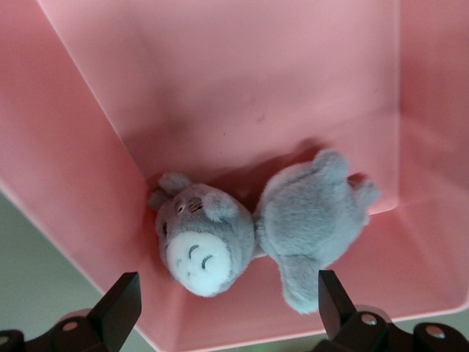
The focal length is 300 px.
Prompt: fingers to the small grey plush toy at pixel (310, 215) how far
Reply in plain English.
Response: The distance separating the small grey plush toy at pixel (310, 215) from the fingertips is 2.9 inches.

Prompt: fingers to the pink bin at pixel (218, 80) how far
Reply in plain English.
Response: The distance separating the pink bin at pixel (218, 80) from the fingertips is 5.2 inches.

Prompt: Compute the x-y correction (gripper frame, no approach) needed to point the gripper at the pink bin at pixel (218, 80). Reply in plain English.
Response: In the gripper's own frame, pointing the fingers straight at the pink bin at pixel (218, 80) calls for a shift of 0.4 inches left and 4.5 inches up.

